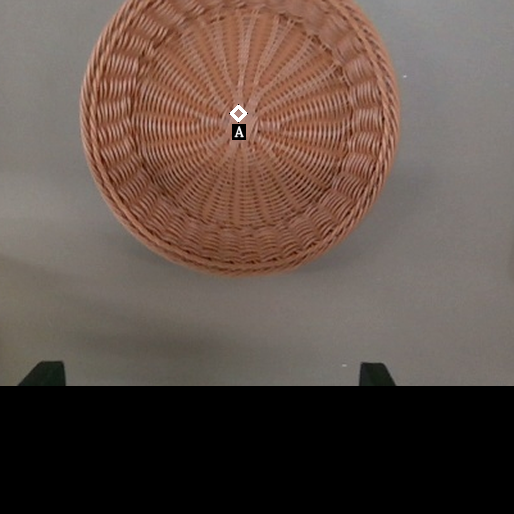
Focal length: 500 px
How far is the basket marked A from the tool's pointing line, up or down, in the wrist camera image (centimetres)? 9.2cm up.
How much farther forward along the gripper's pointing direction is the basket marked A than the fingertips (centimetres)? 35.2cm.
